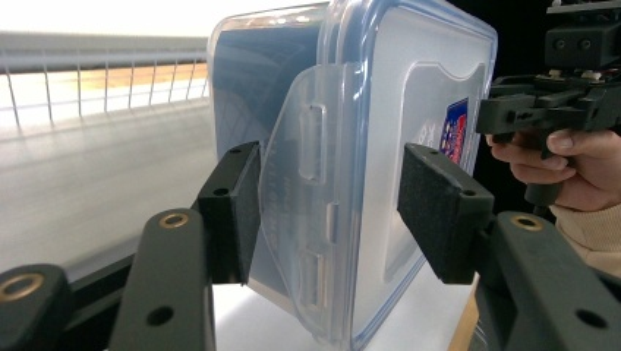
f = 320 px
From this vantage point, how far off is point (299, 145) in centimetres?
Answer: Approx. 11.5 cm.
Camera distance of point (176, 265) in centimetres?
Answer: Approx. 6.3 cm.
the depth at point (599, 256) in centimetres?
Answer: Approx. 28.8 cm.
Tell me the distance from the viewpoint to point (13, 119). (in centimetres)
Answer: Approx. 30.8 cm.
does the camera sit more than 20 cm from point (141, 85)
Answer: Yes.
